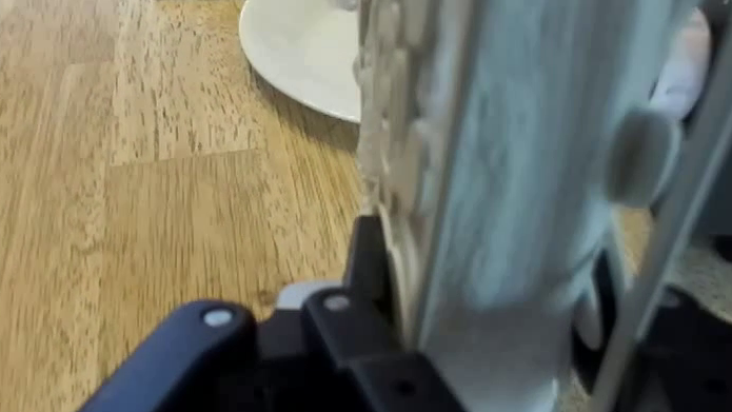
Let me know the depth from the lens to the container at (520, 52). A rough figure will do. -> 10 cm
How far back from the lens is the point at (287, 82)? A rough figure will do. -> 34 cm
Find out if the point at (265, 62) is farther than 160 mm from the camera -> yes
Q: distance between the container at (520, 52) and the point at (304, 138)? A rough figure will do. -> 24 cm
